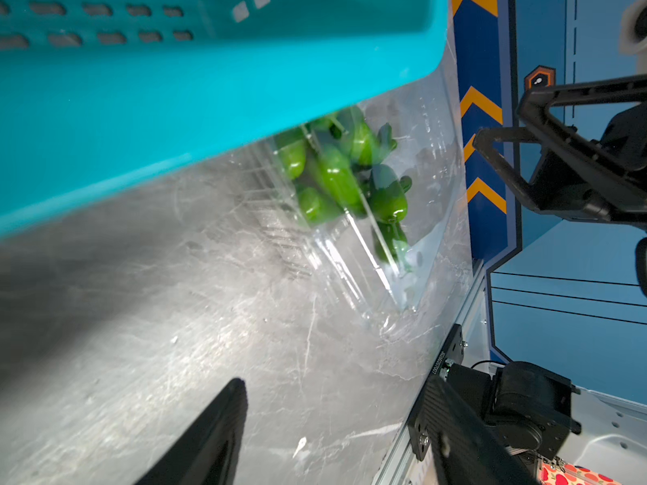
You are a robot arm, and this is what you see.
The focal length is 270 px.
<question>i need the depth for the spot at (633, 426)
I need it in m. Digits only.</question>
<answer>0.270</answer>
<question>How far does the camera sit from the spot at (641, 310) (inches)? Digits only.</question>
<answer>17.8</answer>
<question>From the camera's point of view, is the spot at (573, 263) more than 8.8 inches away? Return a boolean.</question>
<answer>true</answer>
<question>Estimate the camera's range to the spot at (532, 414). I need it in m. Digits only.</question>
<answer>0.295</answer>
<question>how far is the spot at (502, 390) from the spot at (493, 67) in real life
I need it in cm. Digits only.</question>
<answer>49.3</answer>
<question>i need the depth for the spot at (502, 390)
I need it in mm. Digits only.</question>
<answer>324</answer>
